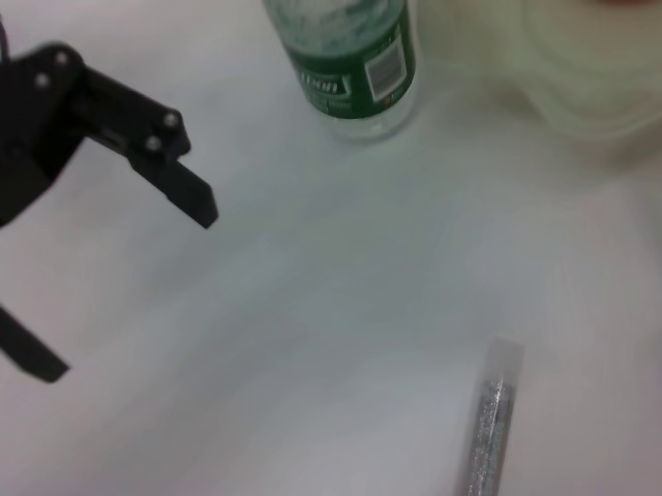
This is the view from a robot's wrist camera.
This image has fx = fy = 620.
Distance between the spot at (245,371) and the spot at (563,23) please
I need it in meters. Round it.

0.24 m.

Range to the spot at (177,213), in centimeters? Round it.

34 cm.

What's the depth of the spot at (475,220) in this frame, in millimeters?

310 mm.

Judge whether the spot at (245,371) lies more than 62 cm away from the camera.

No.

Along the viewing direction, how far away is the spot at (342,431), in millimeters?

290 mm.

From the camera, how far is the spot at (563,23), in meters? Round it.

0.33 m.

